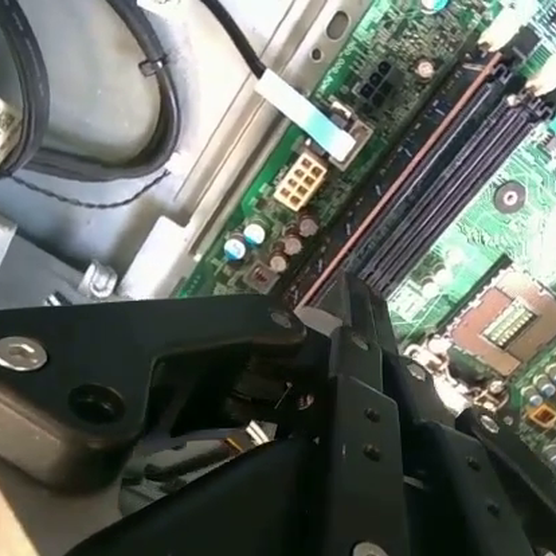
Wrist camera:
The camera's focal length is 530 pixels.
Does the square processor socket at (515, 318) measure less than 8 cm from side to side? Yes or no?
yes
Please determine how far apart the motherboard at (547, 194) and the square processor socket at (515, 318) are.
Somewhere around 5.2 cm.
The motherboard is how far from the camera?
Roughly 19.7 cm.
